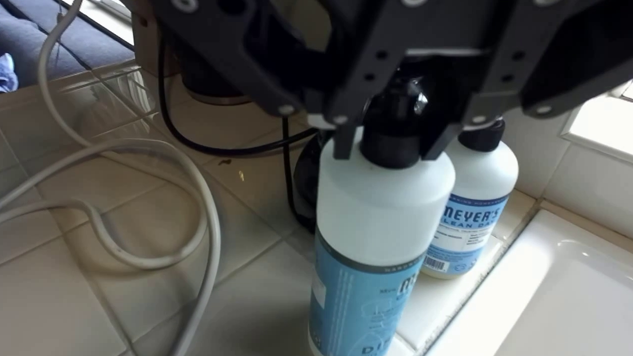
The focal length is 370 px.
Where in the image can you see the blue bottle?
(371, 218)

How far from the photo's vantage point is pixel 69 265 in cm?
22.3

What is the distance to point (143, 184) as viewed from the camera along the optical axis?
27.8 centimetres

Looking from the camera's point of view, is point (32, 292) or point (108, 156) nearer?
point (32, 292)

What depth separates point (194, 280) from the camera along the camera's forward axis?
222mm

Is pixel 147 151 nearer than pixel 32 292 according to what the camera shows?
No

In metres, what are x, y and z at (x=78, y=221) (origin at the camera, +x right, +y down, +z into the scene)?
(-0.159, 0.029, 0.247)

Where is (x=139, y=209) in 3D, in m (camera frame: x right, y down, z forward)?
(-0.125, 0.023, 0.260)

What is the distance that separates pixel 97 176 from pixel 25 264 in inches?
3.14

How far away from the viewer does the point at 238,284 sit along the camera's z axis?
0.223 meters

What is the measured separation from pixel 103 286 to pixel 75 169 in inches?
4.51

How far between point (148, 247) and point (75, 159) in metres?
0.109

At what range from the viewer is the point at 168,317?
20.5 cm

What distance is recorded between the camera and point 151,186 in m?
0.276

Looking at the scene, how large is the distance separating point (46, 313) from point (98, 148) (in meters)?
0.137

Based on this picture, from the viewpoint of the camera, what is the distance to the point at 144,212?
258 millimetres

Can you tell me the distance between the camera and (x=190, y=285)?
22.0 centimetres
